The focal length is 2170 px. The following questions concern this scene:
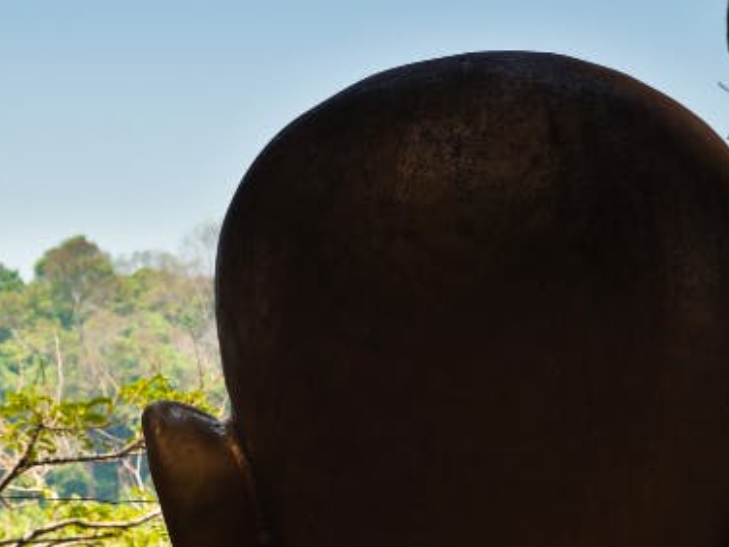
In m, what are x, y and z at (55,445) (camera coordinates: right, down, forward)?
(-1.04, 0.58, 7.33)

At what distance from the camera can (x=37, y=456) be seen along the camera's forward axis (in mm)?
7551

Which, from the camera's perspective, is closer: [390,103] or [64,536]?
[390,103]

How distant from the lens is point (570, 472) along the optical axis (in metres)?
1.27

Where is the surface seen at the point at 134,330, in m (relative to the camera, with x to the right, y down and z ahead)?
(-5.93, 1.48, 56.45)

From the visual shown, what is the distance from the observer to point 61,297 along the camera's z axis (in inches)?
2304

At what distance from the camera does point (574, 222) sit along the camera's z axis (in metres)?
1.26

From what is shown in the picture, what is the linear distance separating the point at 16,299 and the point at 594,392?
188ft

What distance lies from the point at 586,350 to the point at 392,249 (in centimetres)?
13

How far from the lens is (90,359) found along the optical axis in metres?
53.5

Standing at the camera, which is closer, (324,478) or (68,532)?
(324,478)

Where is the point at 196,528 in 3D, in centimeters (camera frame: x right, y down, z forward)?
(-10, 16, 133)

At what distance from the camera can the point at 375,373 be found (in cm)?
128

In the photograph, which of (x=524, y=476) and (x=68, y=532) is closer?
(x=524, y=476)

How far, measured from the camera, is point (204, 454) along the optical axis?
52.3 inches

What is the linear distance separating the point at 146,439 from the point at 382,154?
0.78 feet

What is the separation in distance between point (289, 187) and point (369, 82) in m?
0.09

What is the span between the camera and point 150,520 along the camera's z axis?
7067mm

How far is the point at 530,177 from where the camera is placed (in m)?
1.26

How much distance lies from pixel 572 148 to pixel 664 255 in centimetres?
8
